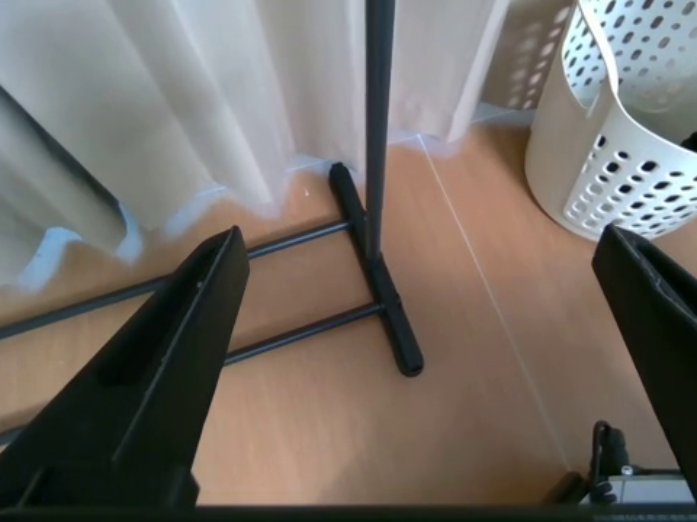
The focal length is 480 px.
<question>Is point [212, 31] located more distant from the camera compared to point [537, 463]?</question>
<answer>no</answer>
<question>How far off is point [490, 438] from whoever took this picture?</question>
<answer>about 72.9 cm</answer>
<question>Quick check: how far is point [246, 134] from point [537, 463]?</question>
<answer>about 66.9 cm</answer>
